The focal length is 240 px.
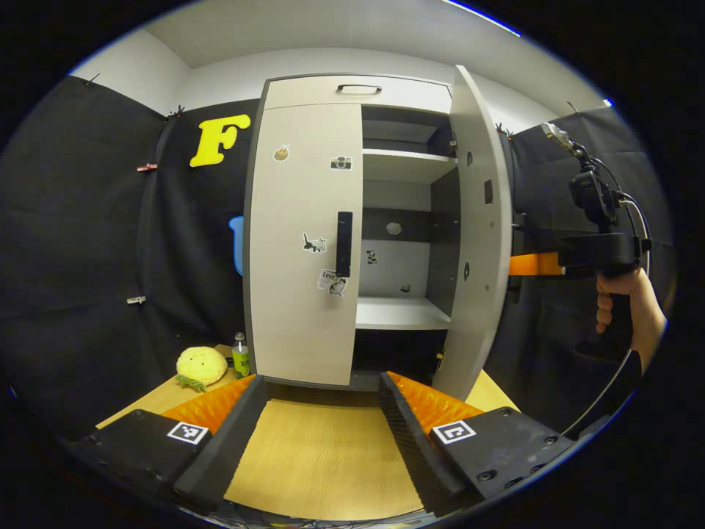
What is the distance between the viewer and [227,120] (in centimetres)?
78.2

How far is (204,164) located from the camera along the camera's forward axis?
0.799 m

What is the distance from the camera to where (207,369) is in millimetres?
592

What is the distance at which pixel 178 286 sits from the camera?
0.859 m

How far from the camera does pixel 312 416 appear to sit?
1.723ft

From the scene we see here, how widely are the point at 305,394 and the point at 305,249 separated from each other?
1.726 feet

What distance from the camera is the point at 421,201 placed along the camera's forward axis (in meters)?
0.766

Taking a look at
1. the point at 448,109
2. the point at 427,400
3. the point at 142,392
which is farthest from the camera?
the point at 142,392

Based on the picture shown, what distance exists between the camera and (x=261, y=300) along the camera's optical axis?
507 mm

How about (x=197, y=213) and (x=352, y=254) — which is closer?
(x=352, y=254)

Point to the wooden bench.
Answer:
(322, 455)

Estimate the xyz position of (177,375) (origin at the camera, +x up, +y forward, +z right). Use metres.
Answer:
(-0.439, 0.550, -0.583)

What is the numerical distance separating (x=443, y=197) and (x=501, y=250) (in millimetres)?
375

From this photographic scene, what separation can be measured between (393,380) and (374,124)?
0.720m

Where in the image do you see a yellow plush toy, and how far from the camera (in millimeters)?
(201,365), 589 millimeters

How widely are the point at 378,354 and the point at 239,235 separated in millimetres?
734

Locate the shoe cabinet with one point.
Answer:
(308, 88)

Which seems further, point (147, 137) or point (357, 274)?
point (147, 137)

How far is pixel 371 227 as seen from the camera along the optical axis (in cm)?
77.7

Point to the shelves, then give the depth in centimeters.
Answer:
[399, 314], 61.3 centimeters

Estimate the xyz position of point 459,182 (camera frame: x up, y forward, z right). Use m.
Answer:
(0.220, 0.493, 0.262)

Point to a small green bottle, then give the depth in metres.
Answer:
(240,356), 0.635 metres
